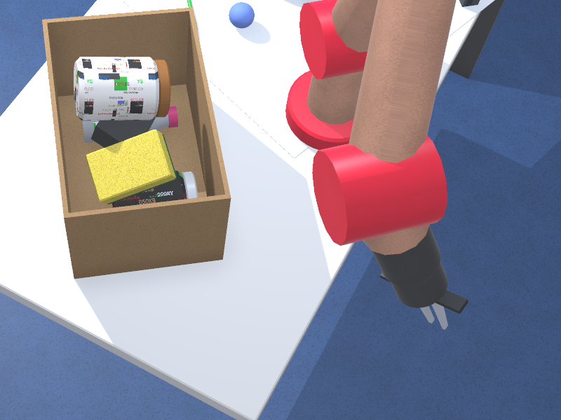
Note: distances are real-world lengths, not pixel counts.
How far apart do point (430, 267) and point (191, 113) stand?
0.50 m

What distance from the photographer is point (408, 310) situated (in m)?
2.06

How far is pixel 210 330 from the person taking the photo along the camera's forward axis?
1314mm

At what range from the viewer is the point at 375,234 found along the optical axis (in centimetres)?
104.2

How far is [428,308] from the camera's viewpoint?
1.25 meters

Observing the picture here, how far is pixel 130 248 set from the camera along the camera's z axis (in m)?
1.28

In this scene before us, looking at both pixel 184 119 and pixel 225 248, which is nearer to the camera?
pixel 225 248

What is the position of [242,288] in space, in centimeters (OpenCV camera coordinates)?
(-5.0, 10.6, 134.8)

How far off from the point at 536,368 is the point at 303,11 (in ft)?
3.39

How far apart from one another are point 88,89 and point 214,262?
289 millimetres

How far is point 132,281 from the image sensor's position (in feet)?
4.38

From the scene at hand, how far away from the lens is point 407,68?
1.00 metres

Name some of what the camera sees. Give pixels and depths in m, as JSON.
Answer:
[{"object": "jar", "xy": [120, 88], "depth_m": 1.267}]

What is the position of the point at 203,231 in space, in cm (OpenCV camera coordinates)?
(-9.9, 2.7, 128.0)

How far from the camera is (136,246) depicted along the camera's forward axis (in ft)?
4.20

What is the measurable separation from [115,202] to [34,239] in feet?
0.44

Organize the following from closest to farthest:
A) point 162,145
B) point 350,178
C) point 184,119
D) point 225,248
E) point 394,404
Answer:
point 350,178
point 162,145
point 225,248
point 184,119
point 394,404
